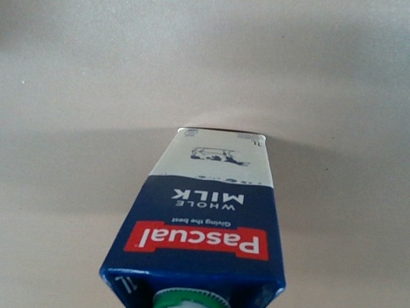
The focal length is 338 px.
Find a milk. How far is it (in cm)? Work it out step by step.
Pixel: (208, 246)
Endpoints: (102, 275), (281, 253)
Size in the image = √((281 − 102)² + (275 − 253)²) = 180 px
Physical size ≈ 6.7 cm
Depth = focal length × physical size ÷ size in the image = 338 × 6.7 ÷ 180 = 12.6 cm
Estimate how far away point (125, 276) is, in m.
0.121
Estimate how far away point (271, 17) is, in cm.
25.3
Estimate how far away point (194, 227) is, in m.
0.142
